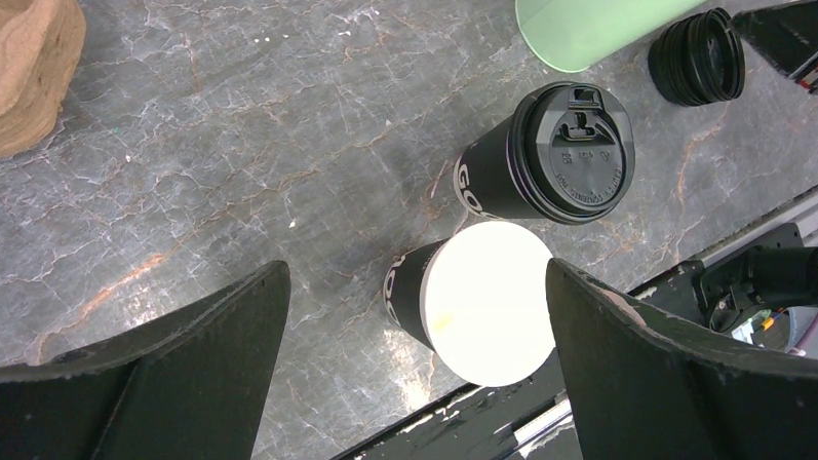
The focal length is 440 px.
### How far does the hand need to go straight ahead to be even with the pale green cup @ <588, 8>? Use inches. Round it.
Around 10 inches

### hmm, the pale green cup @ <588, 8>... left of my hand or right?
Right

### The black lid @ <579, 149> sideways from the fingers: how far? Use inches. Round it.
Right 4 inches

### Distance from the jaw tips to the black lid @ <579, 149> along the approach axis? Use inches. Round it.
Around 5 inches

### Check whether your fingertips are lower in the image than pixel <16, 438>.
No

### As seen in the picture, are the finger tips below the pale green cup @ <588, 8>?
Yes

